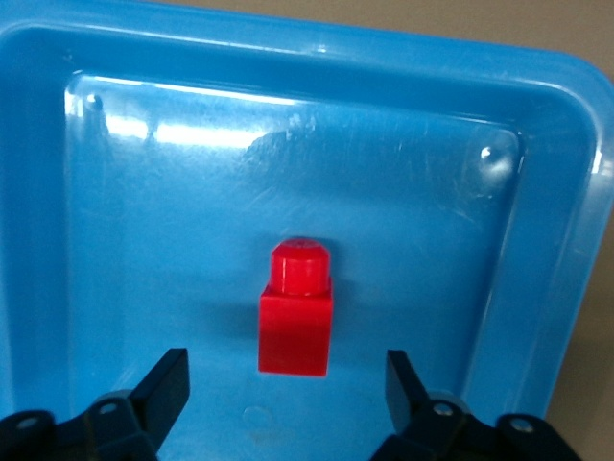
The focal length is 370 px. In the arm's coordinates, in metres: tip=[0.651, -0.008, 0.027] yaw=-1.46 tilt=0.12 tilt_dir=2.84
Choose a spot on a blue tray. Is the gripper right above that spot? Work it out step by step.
Blue tray: pixel (177, 139)
Where the gripper would land: (286, 375)
Error right in the image ≈ -0.050 m
Error up in the image ≈ 0.103 m
Image right, in the arm's axes = (cos(yaw), sin(yaw)) = (cos(-1.46), sin(-1.46)) = (0.111, -0.994)
Image up, in the arm's axes = (-sin(yaw), cos(yaw)) = (0.994, 0.111)
Move = error right · image right + error up · image up = -0.050 · (0.111, -0.994) + 0.103 · (0.994, 0.111) = (0.097, 0.061) m
Target = tip + move = (0.651, -0.008) + (0.097, 0.061) = (0.748, 0.053) m
Length of the move = √(0.097² + 0.061²) = 0.115 m
Lined up (within 0.02 m)? 0.115 ≥ 0.02, so no
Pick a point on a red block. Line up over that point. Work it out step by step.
Red block: pixel (297, 297)
Where the gripper would land: (286, 375)
Error right in the image ≈ 0.006 m
Error up in the image ≈ 0.038 m
Image right, in the arm's axes = (cos(yaw), sin(yaw)) = (cos(-1.46), sin(-1.46)) = (0.111, -0.994)
Image up, in the arm's axes = (-sin(yaw), cos(yaw)) = (0.994, 0.111)
Move = error right · image right + error up · image up = 0.006 · (0.111, -0.994) + 0.038 · (0.994, 0.111) = (0.038, -0.002) m
Target = tip + move = (0.651, -0.008) + (0.038, -0.002) = (0.689, -0.010) m
Length of the move = √(0.038² + (-0.002)²) = 0.038 m
Lined up already (within 0.02 m)? 0.038 ≥ 0.02, so no
